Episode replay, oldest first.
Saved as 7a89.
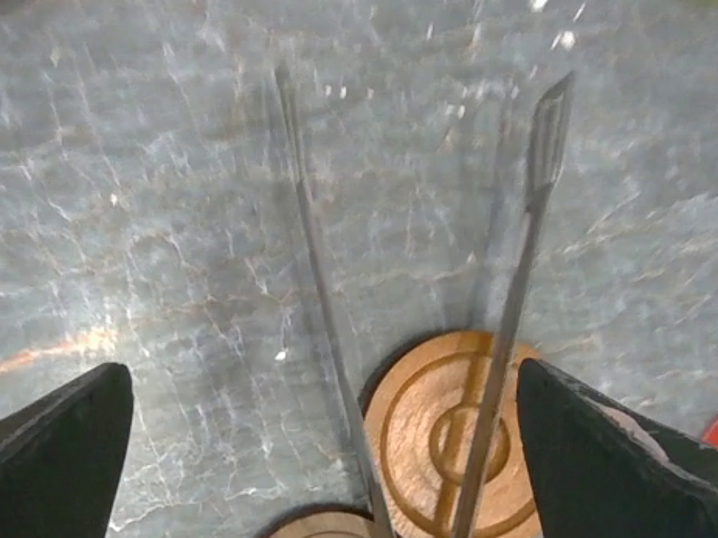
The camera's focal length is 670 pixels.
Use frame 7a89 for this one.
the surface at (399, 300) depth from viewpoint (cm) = 33
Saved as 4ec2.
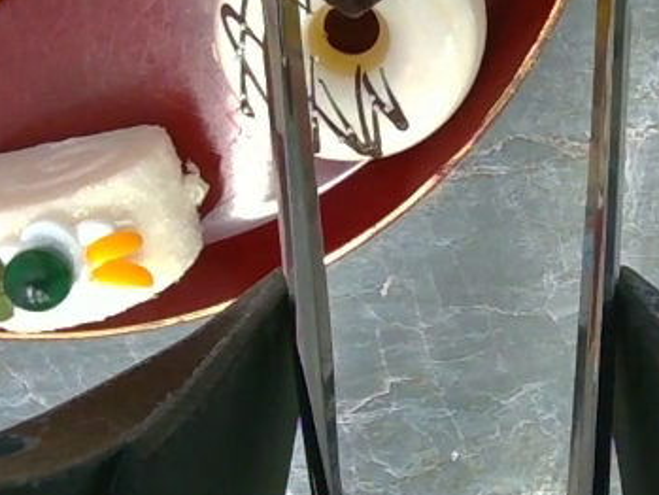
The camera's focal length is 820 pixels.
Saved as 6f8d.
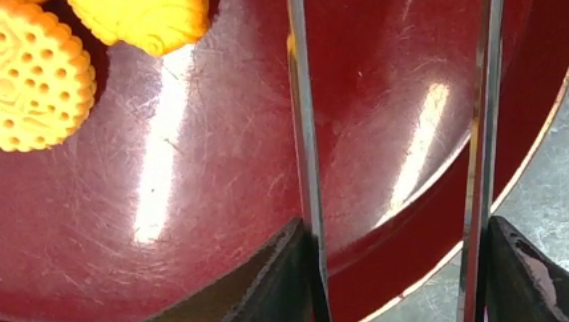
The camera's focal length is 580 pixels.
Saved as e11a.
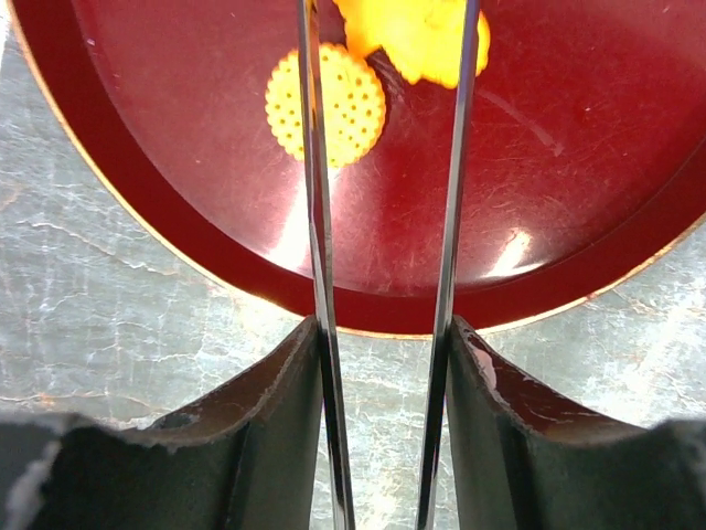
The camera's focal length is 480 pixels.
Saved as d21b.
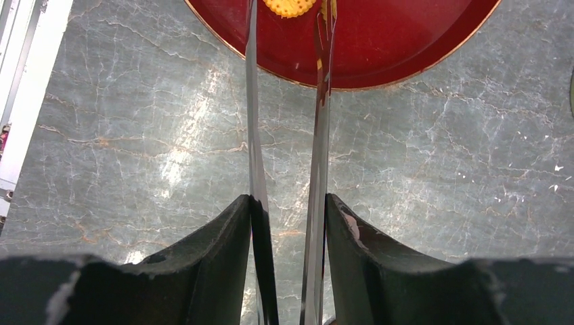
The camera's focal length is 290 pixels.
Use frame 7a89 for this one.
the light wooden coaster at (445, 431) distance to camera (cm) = 32
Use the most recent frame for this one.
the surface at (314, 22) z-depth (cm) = 25
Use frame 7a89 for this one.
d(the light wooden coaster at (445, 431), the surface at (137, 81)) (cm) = 22
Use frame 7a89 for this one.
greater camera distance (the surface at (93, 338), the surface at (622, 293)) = surface at (622, 293)
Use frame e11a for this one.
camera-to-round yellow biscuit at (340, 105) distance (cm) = 19
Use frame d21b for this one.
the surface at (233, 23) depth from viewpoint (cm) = 24
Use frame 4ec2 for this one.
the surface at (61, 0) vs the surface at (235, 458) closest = surface at (235, 458)
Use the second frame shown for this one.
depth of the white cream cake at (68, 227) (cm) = 20
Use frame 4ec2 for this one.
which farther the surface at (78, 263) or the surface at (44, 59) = surface at (44, 59)
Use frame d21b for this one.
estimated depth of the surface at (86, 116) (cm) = 25
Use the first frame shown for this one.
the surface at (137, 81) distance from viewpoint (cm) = 31
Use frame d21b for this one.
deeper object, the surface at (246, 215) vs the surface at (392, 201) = surface at (392, 201)
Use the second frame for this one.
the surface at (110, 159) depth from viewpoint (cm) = 21
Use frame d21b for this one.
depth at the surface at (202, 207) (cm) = 29
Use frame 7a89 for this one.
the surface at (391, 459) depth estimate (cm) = 31
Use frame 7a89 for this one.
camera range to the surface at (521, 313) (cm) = 34
